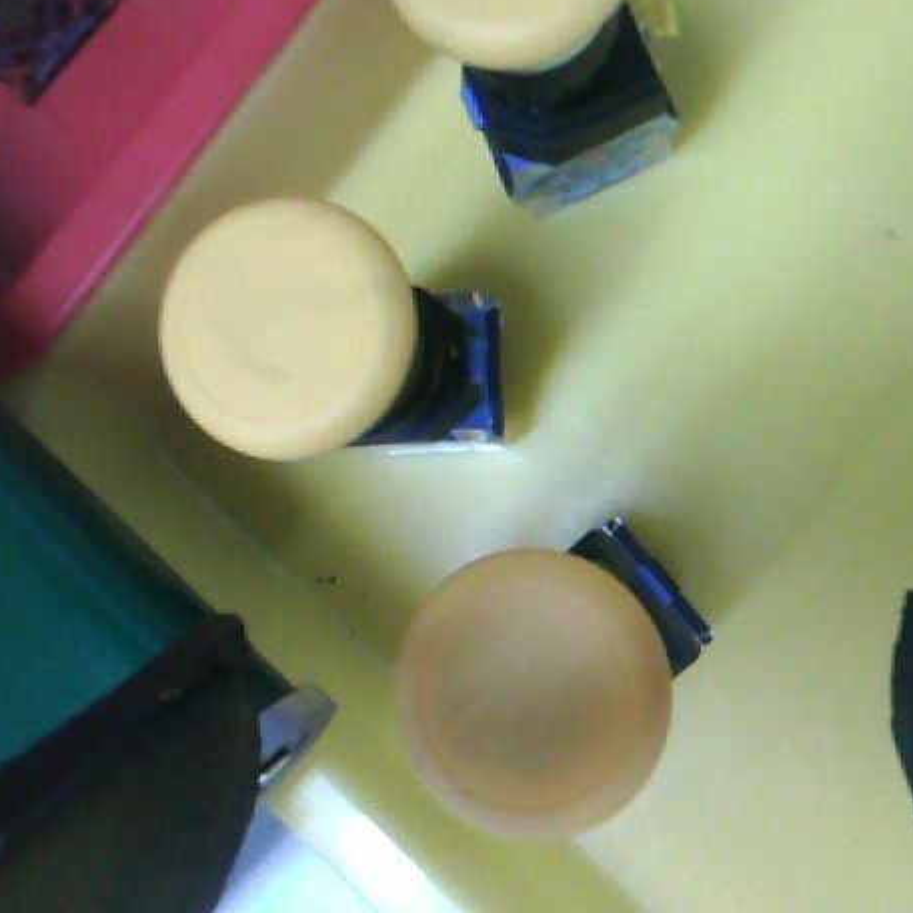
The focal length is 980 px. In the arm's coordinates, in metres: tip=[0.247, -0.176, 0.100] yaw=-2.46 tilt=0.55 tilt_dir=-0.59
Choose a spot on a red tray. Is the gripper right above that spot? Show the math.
Red tray: at (43, 187)
Where the gripper would land: (606, 669)
Gap right in the picture ≈ -0.141 m
Gap up in the picture ≈ 0.105 m
Picture right, in the arm's axes = (cos(yaw), sin(yaw)) = (cos(-2.46), sin(-2.46)) = (-0.777, -0.630)
Picture up, in the arm's axes = (-sin(yaw), cos(yaw)) = (0.630, -0.777)
Move = gap right * picture right + gap up * picture up = -0.141 * (-0.777, -0.630) + 0.105 * (0.630, -0.777) = (0.176, 0.007) m
Goal = tip + move = (0.247, -0.176) + (0.176, 0.007) = (0.423, -0.169) m
Length of the move = sqrt(0.176^2 + 0.007^2) = 0.176 m
Lined up (within 0.02 m)? 0.176 >= 0.02, so no
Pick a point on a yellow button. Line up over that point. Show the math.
Yellow button: at (287, 303)
Where the gripper would land: (606, 669)
Gap right in the picture ≈ -0.044 m
Gap up in the picture ≈ 0.052 m
Picture right, in the arm's axes = (cos(yaw), sin(yaw)) = (cos(-2.46), sin(-2.46)) = (-0.777, -0.630)
Picture up, in the arm's axes = (-sin(yaw), cos(yaw)) = (0.630, -0.777)
Move = gap right * picture right + gap up * picture up = -0.044 * (-0.777, -0.630) + 0.052 * (0.630, -0.777) = (0.067, -0.013) m
Goal = tip + move = (0.247, -0.176) + (0.067, -0.013) = (0.314, -0.189) m
Length of the move = sqrt(0.067^2 + (-0.013)^2) = 0.068 m
Already lined up (within 0.02 m)? 0.068 >= 0.02, so no
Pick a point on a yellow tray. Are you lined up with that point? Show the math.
Yellow tray: at (871, 351)
Where the gripper would land: (606, 669)
Gap right in the picture ≈ 0.044 m
Gap up in the picture ≈ 0.056 m
Picture right, in the arm's axes = (cos(yaw), sin(yaw)) = (cos(-2.46), sin(-2.46)) = (-0.777, -0.630)
Picture up, in the arm's axes = (-sin(yaw), cos(yaw)) = (0.630, -0.777)
Move = gap right * picture right + gap up * picture up = 0.044 * (-0.777, -0.630) + 0.056 * (0.630, -0.777) = (0.001, -0.071) m
Goal = tip + move = (0.247, -0.176) + (0.001, -0.071) = (0.248, -0.247) m
Length of the move = sqrt(0.001^2 + (-0.071)^2) = 0.071 m
Lined up (within 0.02 m)? 0.071 >= 0.02, so no
